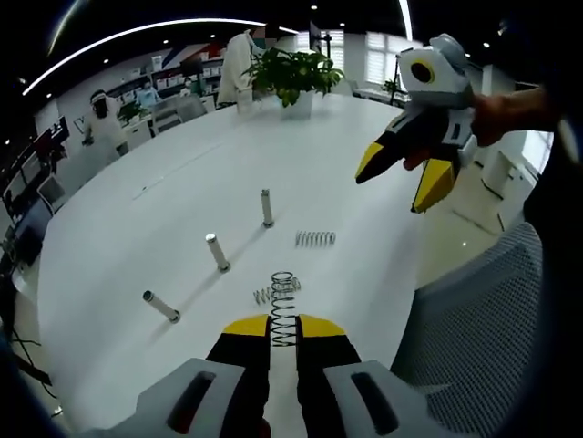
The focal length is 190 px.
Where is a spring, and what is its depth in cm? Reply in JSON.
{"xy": [304, 237], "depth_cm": 26.3}
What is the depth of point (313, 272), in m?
0.226
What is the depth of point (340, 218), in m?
0.289
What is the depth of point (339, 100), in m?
1.196
